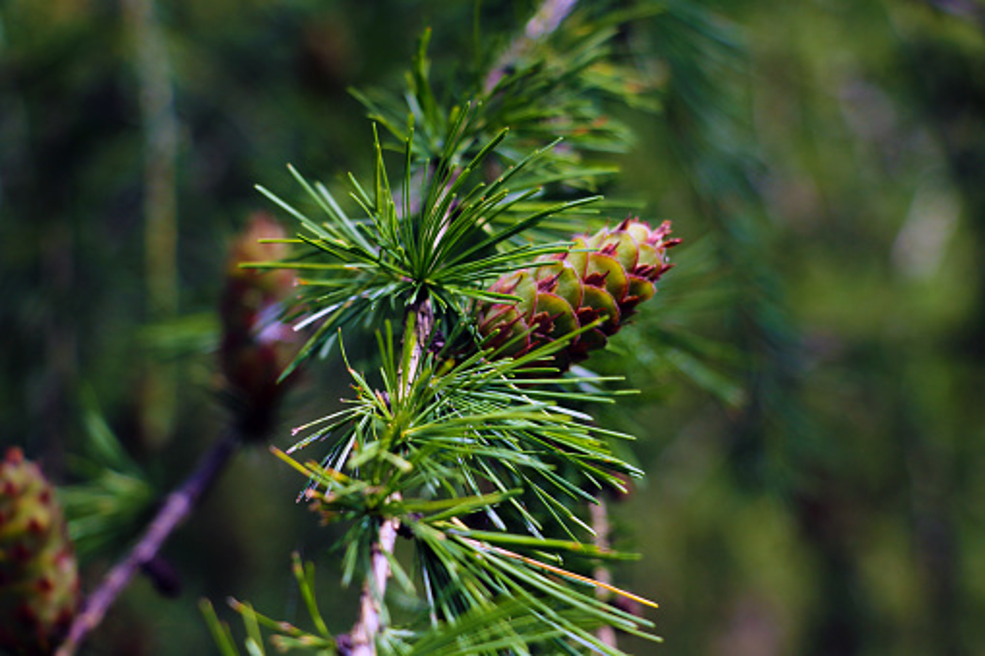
Of the small cone at <256, 326> and the green pine cone at <579, 291>, the one in front from the camera's view is the green pine cone.
A grasp on the small cone at <256, 326> requires a jaw opening of about 1.1 centimeters.
Measured along its longest side, the small cone at <256, 326> is about 3.5 centimeters.
The longest measurement of the green pine cone at <579, 291> is around 2.5 centimeters.
